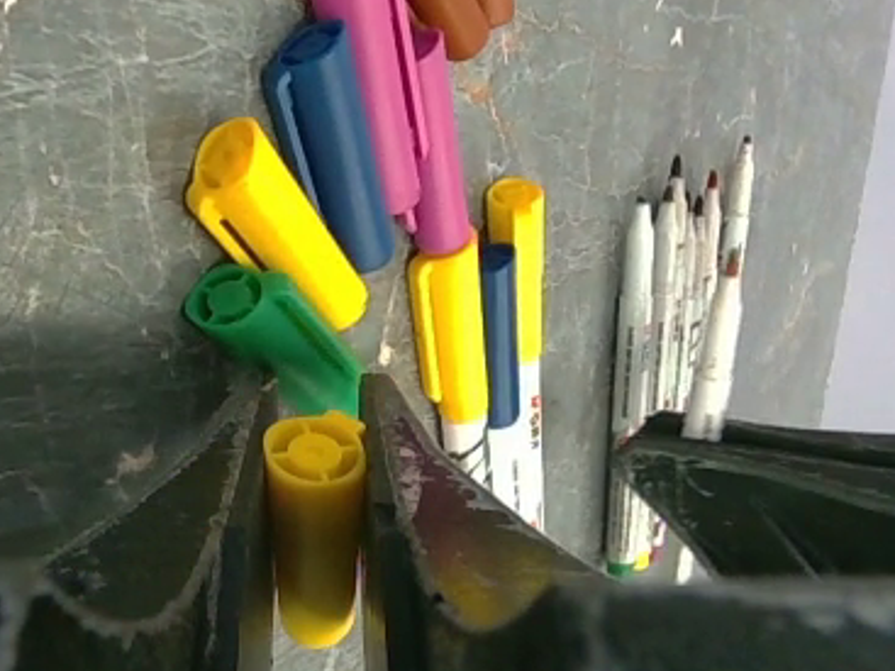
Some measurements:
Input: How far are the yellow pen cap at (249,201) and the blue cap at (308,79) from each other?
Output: 2.3 centimeters.
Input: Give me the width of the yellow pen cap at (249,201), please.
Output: 1.3 centimeters.
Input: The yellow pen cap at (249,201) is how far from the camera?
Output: 13.1 centimeters.
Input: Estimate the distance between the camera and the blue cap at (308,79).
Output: 14.1 centimeters.
